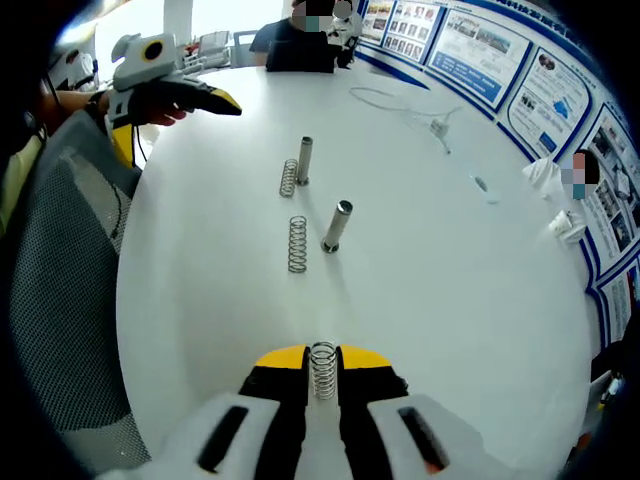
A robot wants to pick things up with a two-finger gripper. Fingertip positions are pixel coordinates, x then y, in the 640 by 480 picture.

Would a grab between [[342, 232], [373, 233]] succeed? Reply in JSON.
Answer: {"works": false, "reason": "finger_hits_object"}

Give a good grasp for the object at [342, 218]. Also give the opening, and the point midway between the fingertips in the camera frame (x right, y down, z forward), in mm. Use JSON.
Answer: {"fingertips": [[313, 233], [356, 225]], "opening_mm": 40, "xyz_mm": [10, -15, 174]}

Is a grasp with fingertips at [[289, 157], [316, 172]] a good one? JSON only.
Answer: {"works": true}

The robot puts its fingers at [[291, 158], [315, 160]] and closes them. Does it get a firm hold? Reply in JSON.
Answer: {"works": true}

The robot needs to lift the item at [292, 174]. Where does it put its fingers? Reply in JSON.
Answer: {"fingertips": [[289, 155], [319, 158]]}

